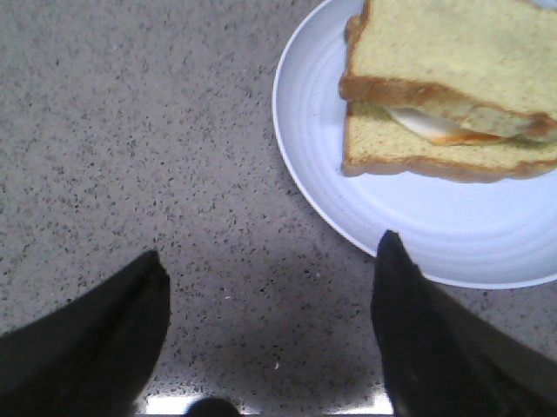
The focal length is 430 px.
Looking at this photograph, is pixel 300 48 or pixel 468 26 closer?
pixel 468 26

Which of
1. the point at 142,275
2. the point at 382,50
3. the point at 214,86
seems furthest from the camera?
the point at 214,86

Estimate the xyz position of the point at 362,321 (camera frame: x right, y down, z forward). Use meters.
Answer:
(0.047, 0.075, 0.244)

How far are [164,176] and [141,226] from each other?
0.04 metres

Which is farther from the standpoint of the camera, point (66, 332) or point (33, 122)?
point (33, 122)

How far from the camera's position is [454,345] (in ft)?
0.25

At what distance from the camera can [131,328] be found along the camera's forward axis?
0.09 metres

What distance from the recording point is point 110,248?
0.26 m

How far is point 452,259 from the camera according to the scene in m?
0.25

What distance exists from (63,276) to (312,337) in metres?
0.15

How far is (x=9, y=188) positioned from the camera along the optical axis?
281 mm

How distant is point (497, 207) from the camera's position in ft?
0.87

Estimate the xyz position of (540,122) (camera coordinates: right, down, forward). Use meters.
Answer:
(0.134, -0.035, 0.221)

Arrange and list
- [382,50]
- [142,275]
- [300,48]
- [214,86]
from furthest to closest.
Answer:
1. [214,86]
2. [300,48]
3. [382,50]
4. [142,275]

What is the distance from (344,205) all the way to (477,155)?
8.4cm

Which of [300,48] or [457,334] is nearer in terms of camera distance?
[457,334]

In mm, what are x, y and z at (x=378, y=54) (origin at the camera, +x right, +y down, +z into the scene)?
(54, -74, 235)

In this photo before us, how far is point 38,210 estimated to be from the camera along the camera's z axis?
274mm

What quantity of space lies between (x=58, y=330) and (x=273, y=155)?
0.22 m

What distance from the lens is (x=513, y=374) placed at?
0.07 metres

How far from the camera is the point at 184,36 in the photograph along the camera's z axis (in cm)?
32.5

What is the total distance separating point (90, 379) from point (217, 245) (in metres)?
0.19

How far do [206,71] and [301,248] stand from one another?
14.8 centimetres
